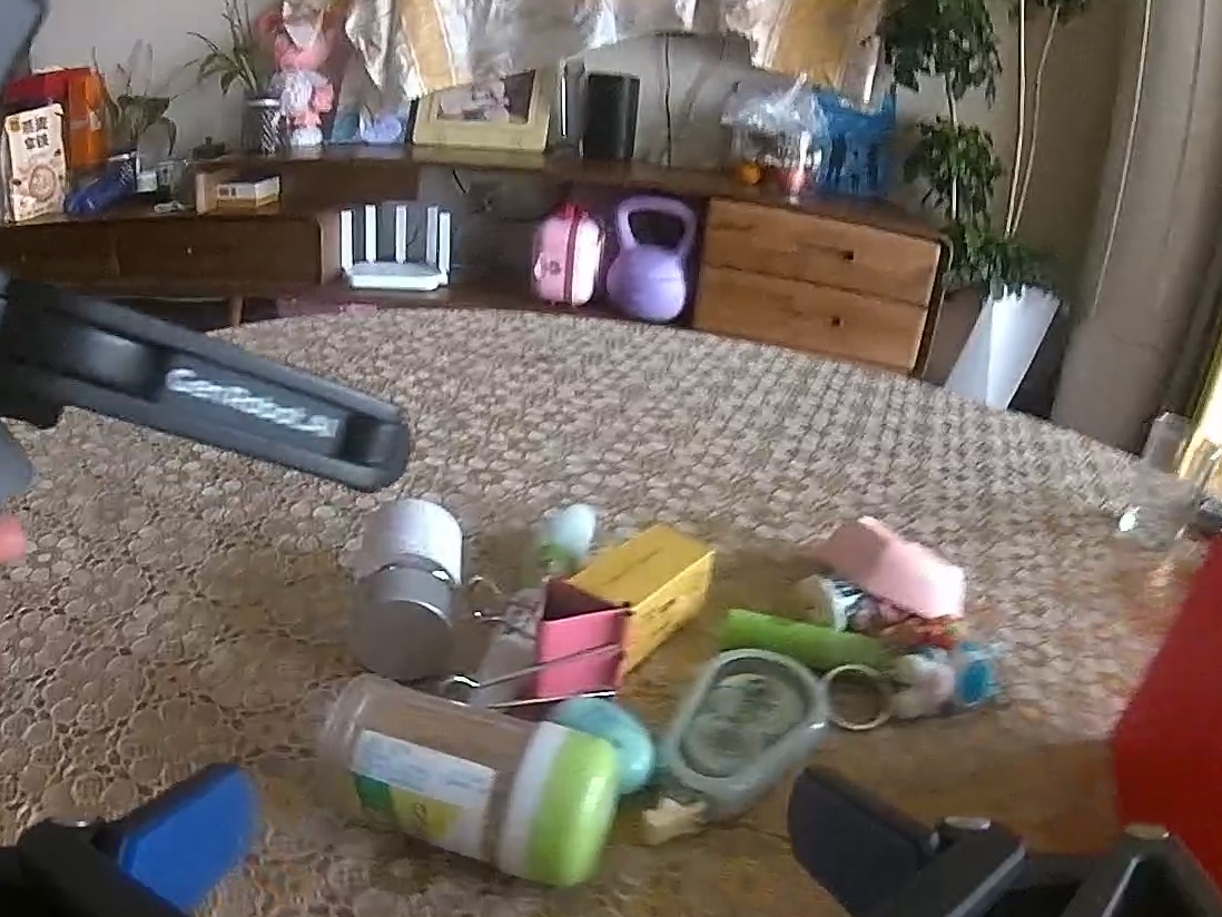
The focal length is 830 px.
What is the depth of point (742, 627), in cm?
32.0
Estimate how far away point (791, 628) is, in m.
0.317
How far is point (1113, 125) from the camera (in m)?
1.250
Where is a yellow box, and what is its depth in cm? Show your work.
Location: (662, 569)
Opposite edges: (626, 542), (680, 628)
Span in the image = √((680 − 626)² + (628 − 542)²) = 102 px
Real span ≈ 4.0 cm
Distance = focal length × real span ÷ span in the image = 830 × 4.0 ÷ 102 = 32.5 cm
